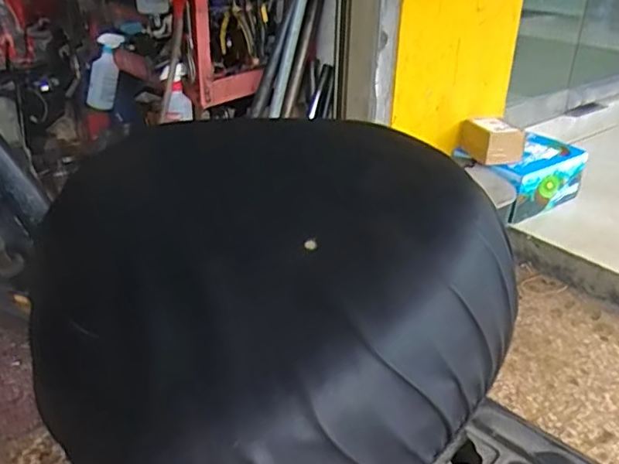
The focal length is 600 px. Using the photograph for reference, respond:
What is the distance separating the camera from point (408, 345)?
22.7 cm

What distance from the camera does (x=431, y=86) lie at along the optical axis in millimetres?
1461

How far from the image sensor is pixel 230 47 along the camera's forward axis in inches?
56.32

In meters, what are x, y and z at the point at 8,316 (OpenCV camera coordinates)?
(-0.613, 0.173, 1.218)

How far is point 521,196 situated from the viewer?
57.99 inches

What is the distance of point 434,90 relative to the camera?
57.94 inches

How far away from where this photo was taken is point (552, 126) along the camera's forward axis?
2.33 metres

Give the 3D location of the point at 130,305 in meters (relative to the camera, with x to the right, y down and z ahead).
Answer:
(-0.078, 0.032, 0.261)

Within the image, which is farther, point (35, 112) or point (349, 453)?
point (35, 112)

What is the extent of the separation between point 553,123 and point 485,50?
3.071 feet

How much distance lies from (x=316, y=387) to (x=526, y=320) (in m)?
1.20

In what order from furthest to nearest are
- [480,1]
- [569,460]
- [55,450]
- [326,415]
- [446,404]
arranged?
[480,1], [55,450], [569,460], [446,404], [326,415]

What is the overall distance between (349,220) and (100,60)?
1.59 m

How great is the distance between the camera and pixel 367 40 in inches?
53.41

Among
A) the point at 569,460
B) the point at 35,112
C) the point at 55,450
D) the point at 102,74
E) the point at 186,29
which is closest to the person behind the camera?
the point at 569,460

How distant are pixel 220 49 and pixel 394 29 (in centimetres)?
41.1

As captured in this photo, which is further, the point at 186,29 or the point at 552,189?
the point at 552,189

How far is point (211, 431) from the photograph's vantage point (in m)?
0.22

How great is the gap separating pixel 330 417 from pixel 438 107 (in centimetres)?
137.6

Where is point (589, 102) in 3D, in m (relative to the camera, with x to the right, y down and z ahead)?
(1.090, -0.504, 2.321)

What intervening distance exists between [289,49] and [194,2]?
9.04 inches

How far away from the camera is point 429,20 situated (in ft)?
4.54

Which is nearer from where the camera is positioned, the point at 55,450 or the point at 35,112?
the point at 55,450
